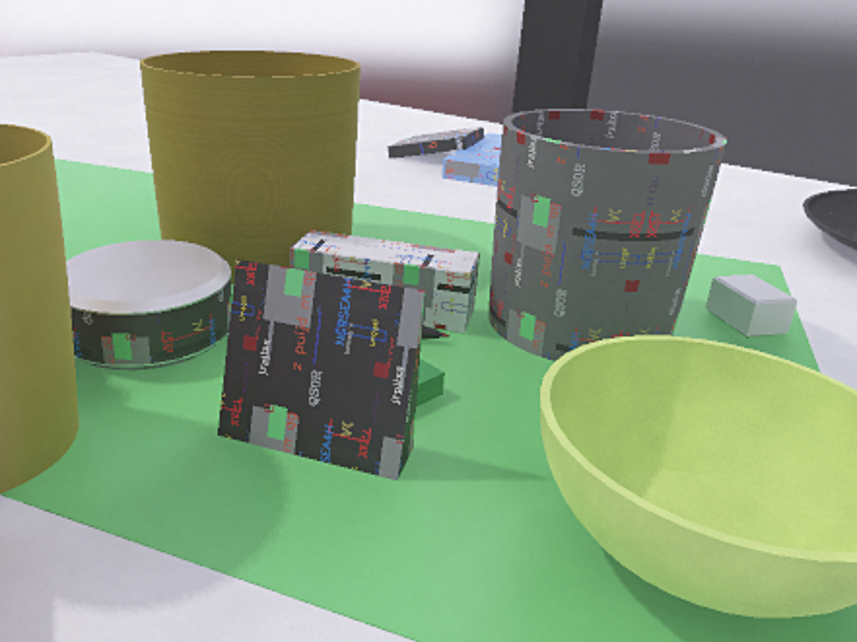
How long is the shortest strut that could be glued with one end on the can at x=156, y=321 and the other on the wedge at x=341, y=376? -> roughly 4.6 cm
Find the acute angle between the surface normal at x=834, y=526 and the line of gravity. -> roughly 49 deg
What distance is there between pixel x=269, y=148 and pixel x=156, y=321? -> roughly 12.1 cm
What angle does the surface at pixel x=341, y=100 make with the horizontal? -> roughly 89 deg
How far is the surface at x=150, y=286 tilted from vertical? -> roughly 90 deg
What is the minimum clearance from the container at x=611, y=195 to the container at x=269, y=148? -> roughly 9.6 cm
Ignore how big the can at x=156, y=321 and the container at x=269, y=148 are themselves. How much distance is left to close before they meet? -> roughly 2.4 cm
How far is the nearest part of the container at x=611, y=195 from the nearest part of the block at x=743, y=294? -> roughly 3.3 cm
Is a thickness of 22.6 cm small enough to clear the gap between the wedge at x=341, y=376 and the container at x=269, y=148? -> no
